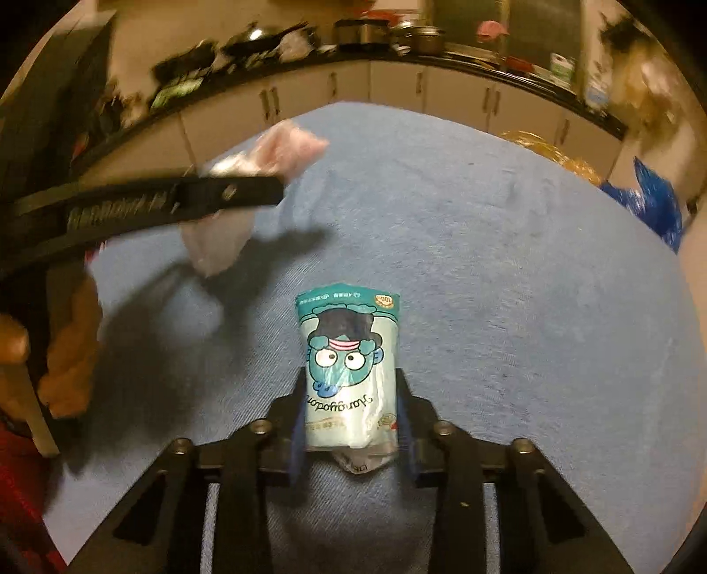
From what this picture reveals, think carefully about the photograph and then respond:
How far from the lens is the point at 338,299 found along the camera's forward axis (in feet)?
0.387

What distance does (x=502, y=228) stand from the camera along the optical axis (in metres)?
0.183

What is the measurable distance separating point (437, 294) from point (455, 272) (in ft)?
0.074

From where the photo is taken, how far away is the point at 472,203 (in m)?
0.201

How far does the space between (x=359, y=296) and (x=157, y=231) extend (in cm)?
20.9

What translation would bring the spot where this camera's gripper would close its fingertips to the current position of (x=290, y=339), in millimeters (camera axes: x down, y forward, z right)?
(-18, 7, -31)

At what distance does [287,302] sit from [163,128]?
0.890 metres

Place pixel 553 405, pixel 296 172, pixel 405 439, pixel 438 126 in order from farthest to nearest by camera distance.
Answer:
pixel 438 126
pixel 296 172
pixel 553 405
pixel 405 439

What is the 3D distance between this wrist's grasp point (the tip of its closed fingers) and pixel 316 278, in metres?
0.063

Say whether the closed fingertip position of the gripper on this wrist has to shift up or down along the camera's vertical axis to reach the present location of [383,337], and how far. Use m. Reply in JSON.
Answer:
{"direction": "up", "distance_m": 0.022}

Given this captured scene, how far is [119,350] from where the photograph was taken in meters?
0.133

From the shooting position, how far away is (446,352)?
0.129m

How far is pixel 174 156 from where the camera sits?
66.6 cm

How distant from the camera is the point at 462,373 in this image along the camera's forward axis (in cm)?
12.2

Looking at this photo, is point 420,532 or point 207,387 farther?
point 207,387

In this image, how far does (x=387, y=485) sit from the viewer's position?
0.095m

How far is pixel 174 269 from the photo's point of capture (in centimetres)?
17.1

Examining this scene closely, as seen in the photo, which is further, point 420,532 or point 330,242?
point 330,242

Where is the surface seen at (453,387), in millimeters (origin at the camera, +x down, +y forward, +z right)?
(39, 118, 50)

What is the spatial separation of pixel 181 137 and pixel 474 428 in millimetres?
1020

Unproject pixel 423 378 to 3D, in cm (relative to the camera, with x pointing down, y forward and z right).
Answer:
(3.5, 12.2, 3.6)

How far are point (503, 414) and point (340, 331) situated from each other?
8.9 cm

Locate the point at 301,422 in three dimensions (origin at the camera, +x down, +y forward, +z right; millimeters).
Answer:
(41, 88, -17)

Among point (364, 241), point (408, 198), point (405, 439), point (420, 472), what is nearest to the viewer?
point (420, 472)

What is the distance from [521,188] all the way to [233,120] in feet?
3.251

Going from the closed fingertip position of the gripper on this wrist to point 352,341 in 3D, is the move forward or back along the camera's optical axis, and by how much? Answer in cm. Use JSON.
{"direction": "back", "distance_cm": 2.2}

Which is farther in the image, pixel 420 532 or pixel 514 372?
pixel 514 372
